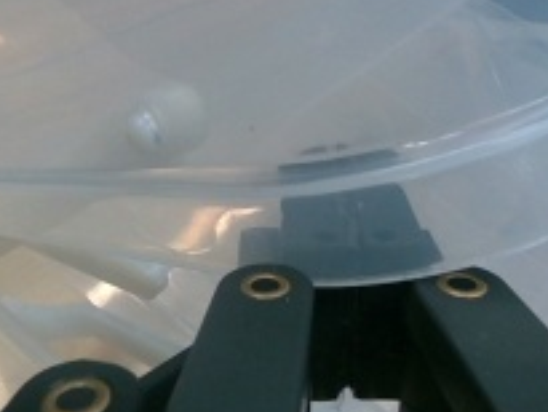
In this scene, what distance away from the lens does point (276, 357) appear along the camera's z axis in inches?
2.59

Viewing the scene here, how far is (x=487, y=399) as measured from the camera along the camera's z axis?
0.190ft

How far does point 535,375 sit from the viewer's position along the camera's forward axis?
6.1 centimetres

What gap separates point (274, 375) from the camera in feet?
0.20

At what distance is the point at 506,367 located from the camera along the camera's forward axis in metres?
0.06

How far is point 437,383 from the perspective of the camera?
7.4 centimetres

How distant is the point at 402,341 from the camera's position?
8.5cm
